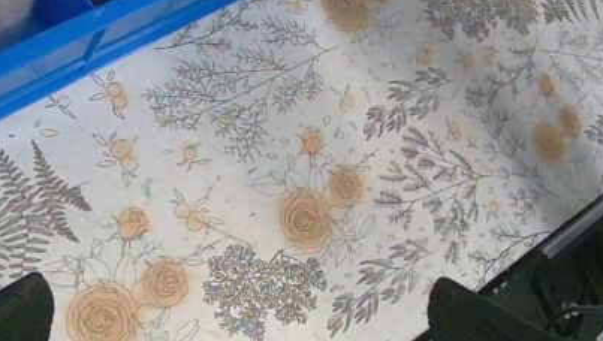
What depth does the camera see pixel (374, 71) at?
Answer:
48.8 centimeters
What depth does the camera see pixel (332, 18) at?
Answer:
48.1 centimeters
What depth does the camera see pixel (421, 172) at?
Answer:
48.5 centimeters
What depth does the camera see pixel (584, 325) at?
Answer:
51.8 centimeters
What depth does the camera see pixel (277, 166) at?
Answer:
42.3 centimeters
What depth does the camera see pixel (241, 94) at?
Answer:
42.3 centimeters
